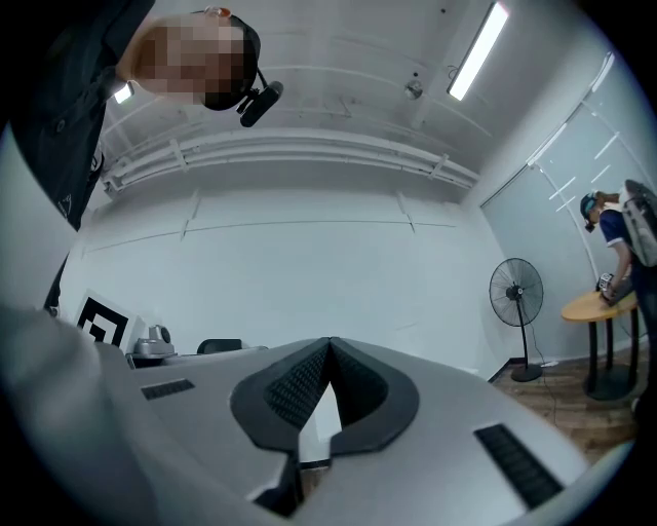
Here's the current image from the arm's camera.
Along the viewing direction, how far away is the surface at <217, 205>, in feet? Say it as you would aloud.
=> Five feet
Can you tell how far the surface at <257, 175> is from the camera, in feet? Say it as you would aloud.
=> Five feet
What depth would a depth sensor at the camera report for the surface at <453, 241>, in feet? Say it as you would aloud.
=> Six feet
